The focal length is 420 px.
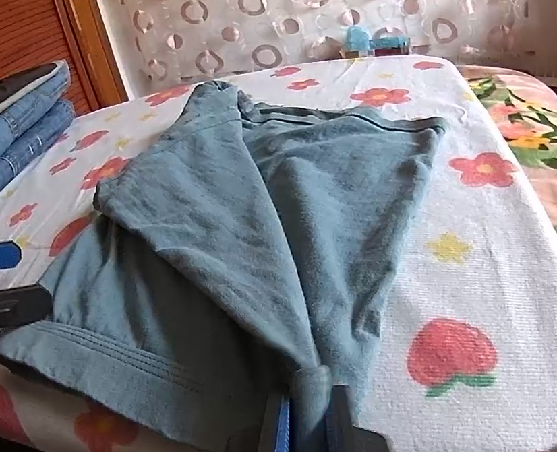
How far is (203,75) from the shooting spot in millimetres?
2325

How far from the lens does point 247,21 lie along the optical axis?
2.085m

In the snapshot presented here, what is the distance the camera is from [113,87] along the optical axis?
7.671ft

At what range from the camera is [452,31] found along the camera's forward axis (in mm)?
1865

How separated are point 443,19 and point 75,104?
173.0 cm

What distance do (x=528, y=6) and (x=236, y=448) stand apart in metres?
2.374

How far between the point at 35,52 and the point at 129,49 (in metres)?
1.268

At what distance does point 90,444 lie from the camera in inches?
5.29

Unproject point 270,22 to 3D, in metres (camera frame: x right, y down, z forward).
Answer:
(-0.058, -1.104, 2.074)

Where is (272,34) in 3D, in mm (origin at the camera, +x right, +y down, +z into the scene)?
(-50, -1044, 2110)

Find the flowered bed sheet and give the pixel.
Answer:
(481, 264)

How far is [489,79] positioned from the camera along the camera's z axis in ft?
4.131

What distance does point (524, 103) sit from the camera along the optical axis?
1038 mm

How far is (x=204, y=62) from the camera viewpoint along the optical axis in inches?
89.58

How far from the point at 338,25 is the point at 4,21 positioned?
159.7 cm
